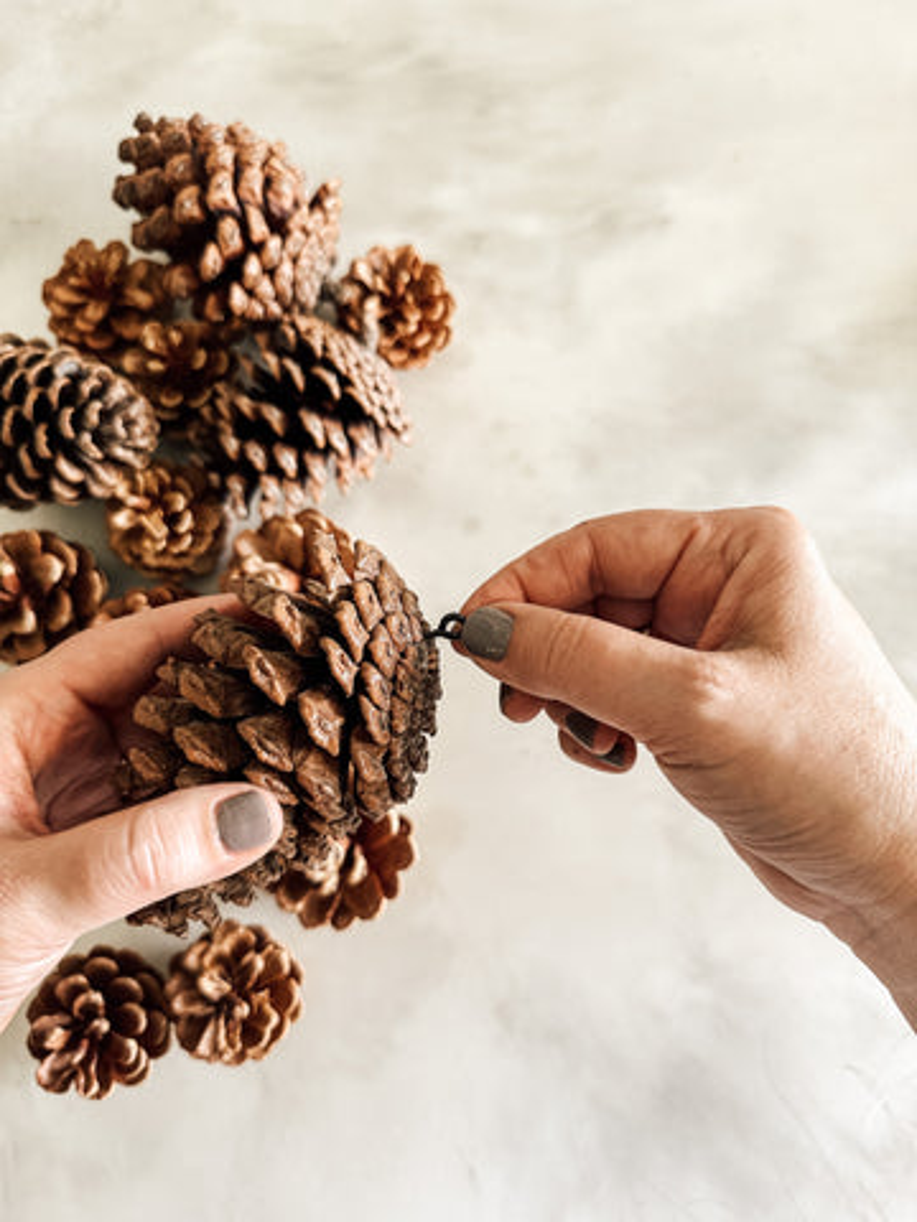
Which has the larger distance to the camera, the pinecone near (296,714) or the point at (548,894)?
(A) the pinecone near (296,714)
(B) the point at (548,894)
B
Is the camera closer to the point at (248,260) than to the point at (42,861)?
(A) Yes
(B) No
B
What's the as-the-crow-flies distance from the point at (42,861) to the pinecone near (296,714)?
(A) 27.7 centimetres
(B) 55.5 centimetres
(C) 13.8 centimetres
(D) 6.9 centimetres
D
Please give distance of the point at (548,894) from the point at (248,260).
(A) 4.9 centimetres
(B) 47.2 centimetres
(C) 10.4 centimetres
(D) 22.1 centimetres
D
